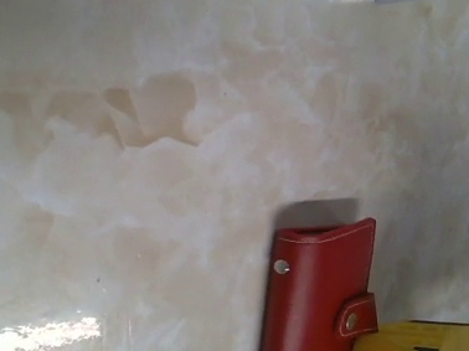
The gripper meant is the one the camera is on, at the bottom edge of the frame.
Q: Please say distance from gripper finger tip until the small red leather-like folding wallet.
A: about 6.2 in
